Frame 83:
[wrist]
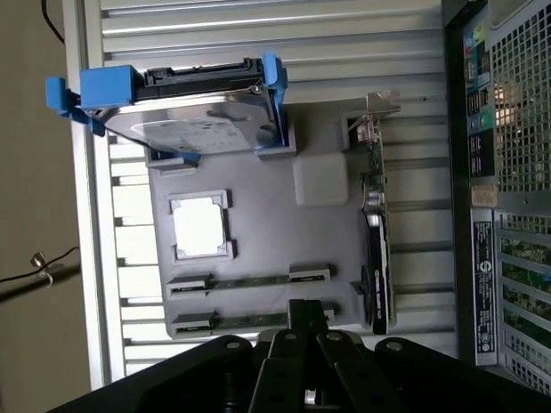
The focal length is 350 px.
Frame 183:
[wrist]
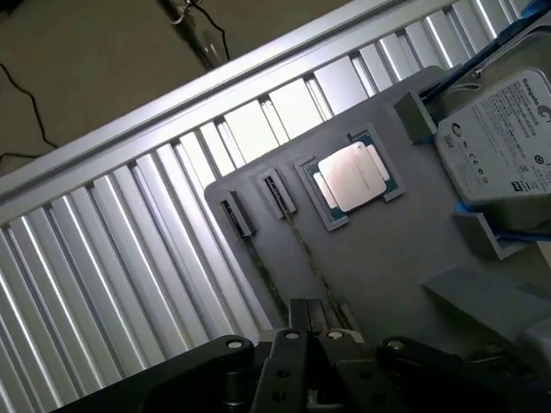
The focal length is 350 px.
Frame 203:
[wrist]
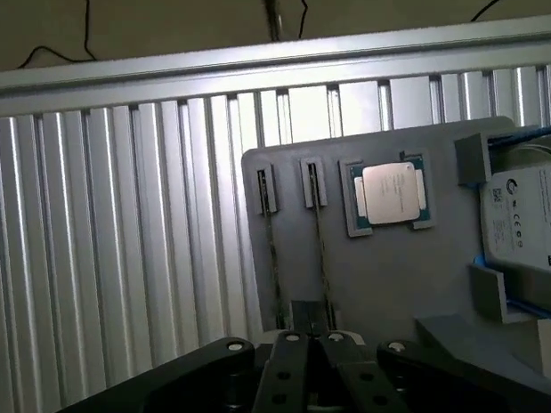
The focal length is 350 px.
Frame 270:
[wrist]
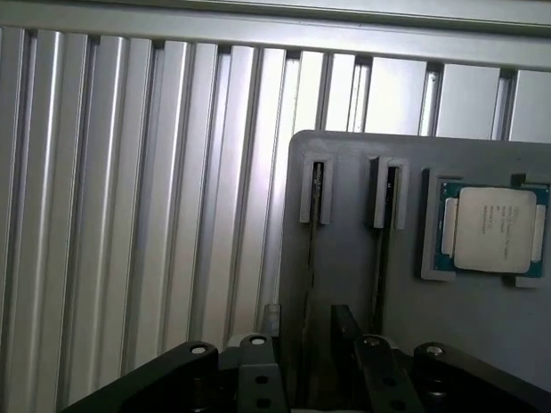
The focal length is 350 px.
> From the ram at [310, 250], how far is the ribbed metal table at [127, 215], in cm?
11.5 cm.
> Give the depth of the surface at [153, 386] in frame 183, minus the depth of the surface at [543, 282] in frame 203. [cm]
-11.5 cm.
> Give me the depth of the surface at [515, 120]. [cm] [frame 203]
26.6 cm.
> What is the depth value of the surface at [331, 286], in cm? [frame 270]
19.2 cm.
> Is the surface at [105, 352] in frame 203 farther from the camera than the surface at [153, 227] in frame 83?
No.
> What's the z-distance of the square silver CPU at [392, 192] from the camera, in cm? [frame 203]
24.9 cm.
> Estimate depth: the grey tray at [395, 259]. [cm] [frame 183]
26.3 cm.
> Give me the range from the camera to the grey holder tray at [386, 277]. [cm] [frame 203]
26.3 cm.
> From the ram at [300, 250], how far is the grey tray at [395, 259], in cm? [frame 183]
7.2 cm.
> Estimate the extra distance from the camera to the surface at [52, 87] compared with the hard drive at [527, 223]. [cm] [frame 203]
8.6 cm.
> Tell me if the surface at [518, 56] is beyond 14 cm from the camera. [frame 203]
Yes.
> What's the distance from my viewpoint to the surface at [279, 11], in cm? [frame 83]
33.1 cm.
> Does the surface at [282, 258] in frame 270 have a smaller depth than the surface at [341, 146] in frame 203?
Yes.
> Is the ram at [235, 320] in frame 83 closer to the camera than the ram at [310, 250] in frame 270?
No.
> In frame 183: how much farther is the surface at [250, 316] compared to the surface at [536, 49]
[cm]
14.1 cm.
